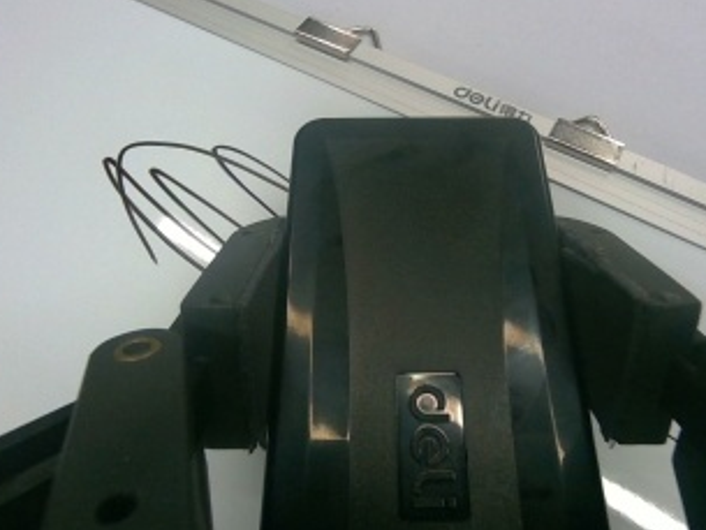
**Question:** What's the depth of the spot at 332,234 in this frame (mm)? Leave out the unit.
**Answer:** 88

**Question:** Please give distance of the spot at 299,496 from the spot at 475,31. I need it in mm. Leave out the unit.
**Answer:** 150

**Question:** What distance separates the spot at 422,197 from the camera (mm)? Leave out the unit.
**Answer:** 89

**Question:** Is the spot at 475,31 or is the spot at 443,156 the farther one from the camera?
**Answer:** spot at 475,31

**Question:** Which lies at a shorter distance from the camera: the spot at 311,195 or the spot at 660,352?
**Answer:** spot at 660,352

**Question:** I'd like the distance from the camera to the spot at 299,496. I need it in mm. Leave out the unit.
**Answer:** 71

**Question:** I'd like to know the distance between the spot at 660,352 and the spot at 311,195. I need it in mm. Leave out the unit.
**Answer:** 62

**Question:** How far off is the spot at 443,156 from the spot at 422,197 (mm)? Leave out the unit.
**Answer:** 10

